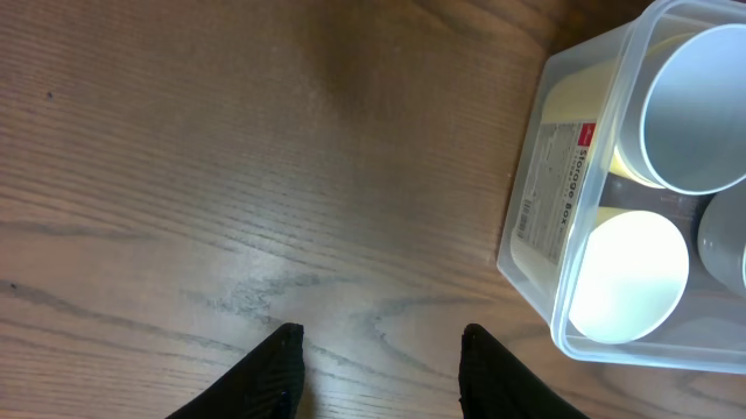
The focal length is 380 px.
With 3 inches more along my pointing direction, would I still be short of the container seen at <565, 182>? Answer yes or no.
yes
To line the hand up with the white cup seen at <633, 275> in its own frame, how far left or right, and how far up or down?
5.6 inches right, 1.9 inches down
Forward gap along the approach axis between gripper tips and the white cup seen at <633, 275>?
~4.0 inches
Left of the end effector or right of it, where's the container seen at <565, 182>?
right
